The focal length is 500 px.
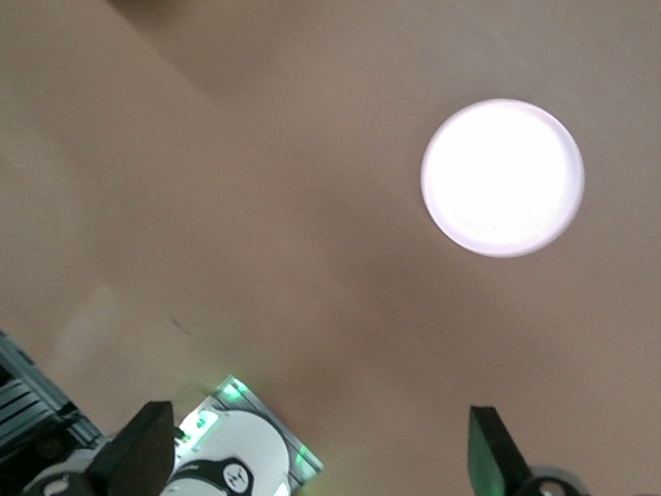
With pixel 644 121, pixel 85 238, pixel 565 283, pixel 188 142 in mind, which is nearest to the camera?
pixel 644 121

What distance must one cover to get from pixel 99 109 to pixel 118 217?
0.159 m

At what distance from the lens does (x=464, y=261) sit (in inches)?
25.14

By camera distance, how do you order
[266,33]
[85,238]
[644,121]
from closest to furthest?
[644,121] → [266,33] → [85,238]

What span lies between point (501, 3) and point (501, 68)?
7.3 cm

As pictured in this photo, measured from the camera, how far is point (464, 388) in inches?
26.51

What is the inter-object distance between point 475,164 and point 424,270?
0.499ft

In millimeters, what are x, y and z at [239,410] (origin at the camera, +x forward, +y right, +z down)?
(763, -135, 243)

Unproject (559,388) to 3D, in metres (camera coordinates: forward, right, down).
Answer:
(0.638, 0.296, 0.183)

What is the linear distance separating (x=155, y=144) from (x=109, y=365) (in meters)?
0.367

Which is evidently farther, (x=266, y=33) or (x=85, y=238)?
(x=85, y=238)

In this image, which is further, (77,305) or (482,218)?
(77,305)

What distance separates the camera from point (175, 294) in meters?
0.768

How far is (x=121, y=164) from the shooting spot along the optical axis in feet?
2.458

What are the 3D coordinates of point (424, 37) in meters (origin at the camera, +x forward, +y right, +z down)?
(0.597, 0.114, -0.256)

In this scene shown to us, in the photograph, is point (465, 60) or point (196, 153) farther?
point (196, 153)

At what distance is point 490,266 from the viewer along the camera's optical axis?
63.1 centimetres

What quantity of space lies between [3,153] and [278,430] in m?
0.605

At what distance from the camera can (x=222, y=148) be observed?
2.295ft

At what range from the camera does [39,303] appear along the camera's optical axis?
2.769ft

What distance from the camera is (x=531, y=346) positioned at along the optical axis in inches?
25.06

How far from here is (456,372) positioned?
672 millimetres

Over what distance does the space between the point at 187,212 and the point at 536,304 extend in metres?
0.495
